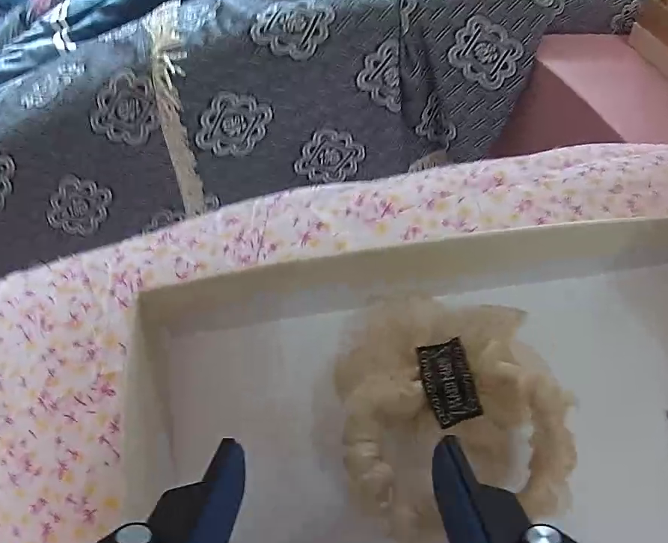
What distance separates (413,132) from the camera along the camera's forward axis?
0.519 metres

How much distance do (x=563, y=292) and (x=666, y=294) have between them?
0.053 meters

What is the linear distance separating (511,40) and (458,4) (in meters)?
0.069

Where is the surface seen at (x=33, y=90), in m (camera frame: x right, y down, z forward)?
(-0.323, -0.210, 0.400)

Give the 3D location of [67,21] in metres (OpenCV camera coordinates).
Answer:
(-0.604, -0.603, 0.826)

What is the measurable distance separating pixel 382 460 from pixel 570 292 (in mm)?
100

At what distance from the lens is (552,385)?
0.413 ft

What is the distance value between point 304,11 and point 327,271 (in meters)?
0.356

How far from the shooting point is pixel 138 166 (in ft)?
1.453

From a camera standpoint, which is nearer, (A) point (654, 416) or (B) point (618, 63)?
(A) point (654, 416)

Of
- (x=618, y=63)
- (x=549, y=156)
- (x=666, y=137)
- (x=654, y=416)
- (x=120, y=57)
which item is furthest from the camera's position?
(x=618, y=63)

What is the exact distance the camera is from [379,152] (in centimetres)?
53.6

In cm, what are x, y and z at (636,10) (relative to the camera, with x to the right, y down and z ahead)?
(38.0, -35.3, 43.1)

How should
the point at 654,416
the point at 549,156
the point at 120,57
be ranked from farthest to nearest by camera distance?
1. the point at 120,57
2. the point at 549,156
3. the point at 654,416

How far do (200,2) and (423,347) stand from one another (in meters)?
0.484

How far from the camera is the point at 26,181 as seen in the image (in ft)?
1.296

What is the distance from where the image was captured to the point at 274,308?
160mm

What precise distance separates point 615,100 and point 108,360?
480 mm

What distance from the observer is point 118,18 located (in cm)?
80.9

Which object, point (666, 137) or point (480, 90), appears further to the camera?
point (480, 90)

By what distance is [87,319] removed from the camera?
182 mm

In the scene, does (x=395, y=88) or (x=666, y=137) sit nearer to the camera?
(x=666, y=137)

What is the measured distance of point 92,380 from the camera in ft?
0.542
